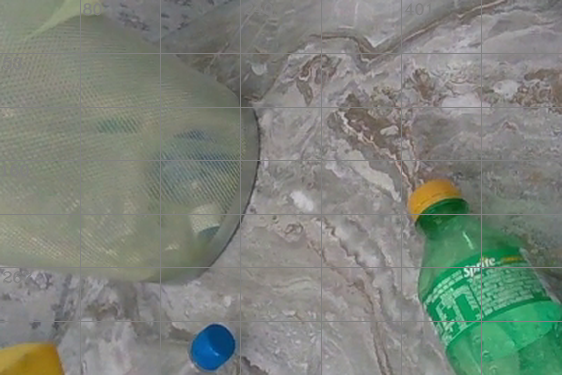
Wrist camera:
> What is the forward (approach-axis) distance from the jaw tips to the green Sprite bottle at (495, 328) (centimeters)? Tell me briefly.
Looks like 11.6 centimetres.
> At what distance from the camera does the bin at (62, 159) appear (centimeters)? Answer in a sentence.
It's 38.4 centimetres away.
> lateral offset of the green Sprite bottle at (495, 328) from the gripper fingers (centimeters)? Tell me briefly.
Roughly 7.3 centimetres right.
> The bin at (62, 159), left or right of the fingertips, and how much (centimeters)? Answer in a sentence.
It's 18.8 centimetres left.
